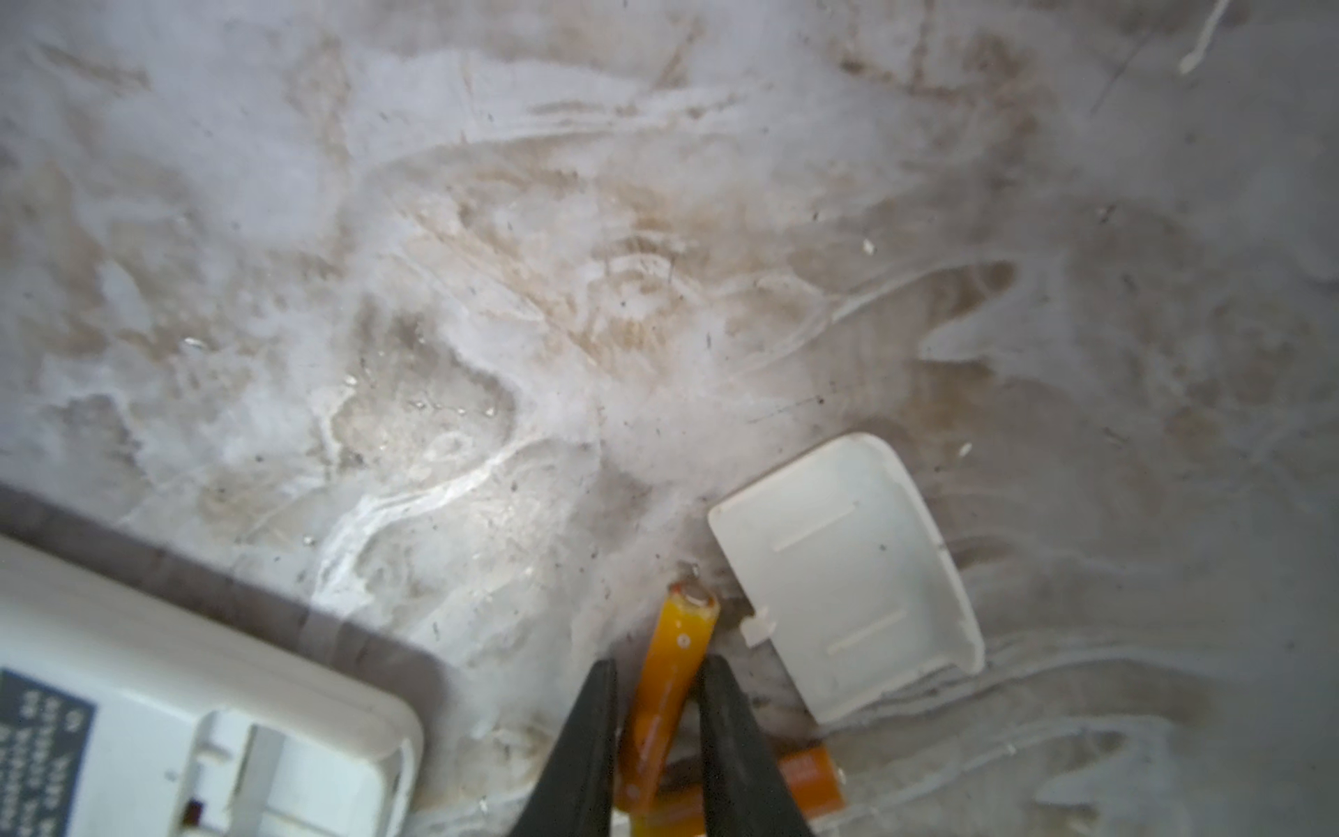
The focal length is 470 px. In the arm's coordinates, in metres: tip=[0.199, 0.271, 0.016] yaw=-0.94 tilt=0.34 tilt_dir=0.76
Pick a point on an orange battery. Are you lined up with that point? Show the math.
Orange battery: at (677, 637)
Where the gripper would land: (653, 683)
Gap right in the picture ≈ 0.005 m
Gap up in the picture ≈ 0.014 m
Picture right, in the arm's axes = (cos(yaw), sin(yaw)) = (cos(-0.94), sin(-0.94)) = (0.590, -0.808)
Picture up, in the arm's axes = (-sin(yaw), cos(yaw)) = (0.808, 0.590)
Move = gap right * picture right + gap up * picture up = 0.005 * (0.590, -0.808) + 0.014 * (0.808, 0.590) = (0.014, 0.004) m
Target = tip + move = (0.199, 0.271) + (0.014, 0.004) = (0.213, 0.275) m
Distance to move = sqrt(0.014^2 + 0.004^2) = 0.015 m
Lined up (within 0.02 m)? 0.015 < 0.02, so yes
